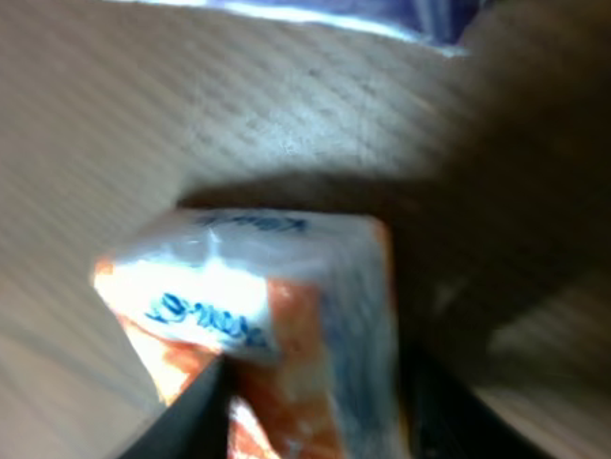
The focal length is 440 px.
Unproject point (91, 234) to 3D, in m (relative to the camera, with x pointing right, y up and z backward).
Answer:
(-0.057, -0.001, -0.118)

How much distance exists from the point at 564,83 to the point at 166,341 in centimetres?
8.2

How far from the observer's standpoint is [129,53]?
0.087 meters

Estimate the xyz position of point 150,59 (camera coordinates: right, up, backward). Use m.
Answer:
(-0.030, 0.033, -0.086)

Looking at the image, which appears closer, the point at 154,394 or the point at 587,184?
the point at 587,184

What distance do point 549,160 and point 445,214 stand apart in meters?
0.018

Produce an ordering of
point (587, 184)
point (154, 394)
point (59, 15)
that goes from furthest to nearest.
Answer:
1. point (154, 394)
2. point (59, 15)
3. point (587, 184)

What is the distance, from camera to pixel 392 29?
0.220ft

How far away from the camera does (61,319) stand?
143mm

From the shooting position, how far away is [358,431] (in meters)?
0.081

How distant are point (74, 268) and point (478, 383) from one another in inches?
4.37

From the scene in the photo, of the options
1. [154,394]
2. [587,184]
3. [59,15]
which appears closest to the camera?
[587,184]

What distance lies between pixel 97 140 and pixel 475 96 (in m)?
0.082

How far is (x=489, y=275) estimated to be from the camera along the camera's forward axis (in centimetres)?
8.0

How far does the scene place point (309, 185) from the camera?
0.280 feet

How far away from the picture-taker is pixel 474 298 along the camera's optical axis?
83mm

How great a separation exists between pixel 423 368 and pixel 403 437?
2.4cm

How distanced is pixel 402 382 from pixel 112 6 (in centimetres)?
9.4

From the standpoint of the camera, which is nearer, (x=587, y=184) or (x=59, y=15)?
(x=587, y=184)

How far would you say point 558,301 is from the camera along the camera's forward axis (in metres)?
0.077

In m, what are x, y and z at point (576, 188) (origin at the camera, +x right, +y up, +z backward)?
(0.042, 0.006, -0.068)

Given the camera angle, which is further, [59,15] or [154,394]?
[154,394]

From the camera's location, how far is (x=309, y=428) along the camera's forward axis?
8.1 centimetres
